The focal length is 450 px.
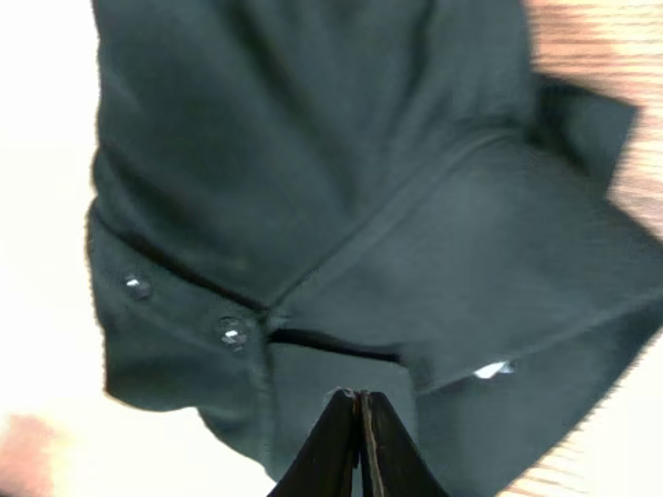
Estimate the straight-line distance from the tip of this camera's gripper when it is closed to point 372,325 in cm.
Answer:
6.1

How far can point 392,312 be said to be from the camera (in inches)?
5.95

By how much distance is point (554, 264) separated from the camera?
0.12 m

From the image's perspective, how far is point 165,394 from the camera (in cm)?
18.6

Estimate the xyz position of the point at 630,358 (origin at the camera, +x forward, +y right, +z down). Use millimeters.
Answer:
(153, 107, 39)

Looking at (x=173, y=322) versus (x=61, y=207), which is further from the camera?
(x=61, y=207)

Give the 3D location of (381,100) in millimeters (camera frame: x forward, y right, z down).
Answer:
(136, 16, -45)

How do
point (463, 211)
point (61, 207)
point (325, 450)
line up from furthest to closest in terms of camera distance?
point (61, 207)
point (463, 211)
point (325, 450)

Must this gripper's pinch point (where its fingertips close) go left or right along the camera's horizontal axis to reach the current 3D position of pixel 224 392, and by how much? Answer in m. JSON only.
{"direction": "left", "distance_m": 0.047}

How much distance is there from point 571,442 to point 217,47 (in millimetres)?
217

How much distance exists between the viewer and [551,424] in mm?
164

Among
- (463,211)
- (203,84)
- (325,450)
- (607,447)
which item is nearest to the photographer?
(325,450)

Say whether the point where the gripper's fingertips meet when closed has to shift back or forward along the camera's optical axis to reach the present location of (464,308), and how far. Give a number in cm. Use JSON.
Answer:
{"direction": "forward", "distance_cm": 4.6}

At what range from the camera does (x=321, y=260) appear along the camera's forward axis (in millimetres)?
152

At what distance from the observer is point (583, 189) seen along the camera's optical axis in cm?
12.3

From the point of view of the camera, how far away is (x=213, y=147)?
15.8cm

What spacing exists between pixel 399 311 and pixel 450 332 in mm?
18

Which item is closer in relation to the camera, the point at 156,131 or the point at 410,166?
the point at 410,166

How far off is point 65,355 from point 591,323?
1.055ft

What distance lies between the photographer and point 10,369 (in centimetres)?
34.2

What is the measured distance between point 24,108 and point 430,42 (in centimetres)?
24.8

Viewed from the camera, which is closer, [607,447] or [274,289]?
[274,289]

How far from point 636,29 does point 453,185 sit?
91 millimetres

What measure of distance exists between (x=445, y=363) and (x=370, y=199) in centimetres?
6.1

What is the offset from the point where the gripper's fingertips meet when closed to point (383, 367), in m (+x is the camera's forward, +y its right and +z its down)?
(0.063, 0.013, 0.008)

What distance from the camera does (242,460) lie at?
274 mm

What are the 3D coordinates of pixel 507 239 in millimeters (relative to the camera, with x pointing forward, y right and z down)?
(129, 52, -3)
